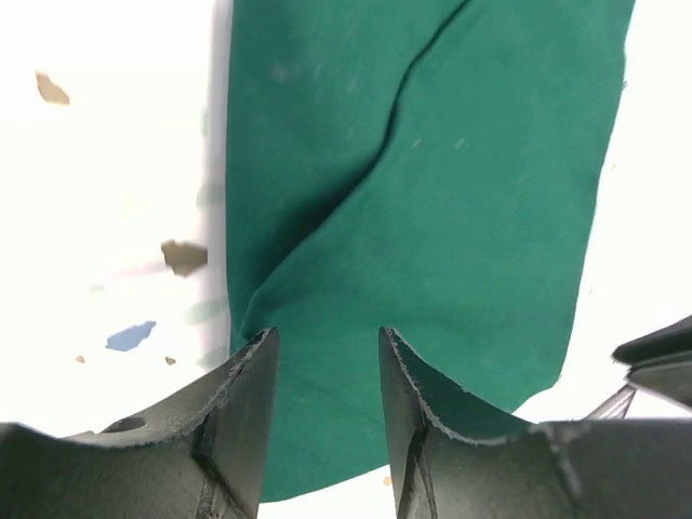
Can you tell how far pixel (497, 362) is from the camera? Round it.
Answer: 0.29 metres
Can you tell how far pixel (554, 391) is from the camera? Round it.
Answer: 0.51 metres
Can you tell how far pixel (156, 229) is from the camera? Round it.
Answer: 0.16 metres
Can you tell how far pixel (349, 197) is from the camera? Round it.
Answer: 0.19 metres
Can you tell how far pixel (556, 205) is from the camera? Round it.
Answer: 0.27 metres
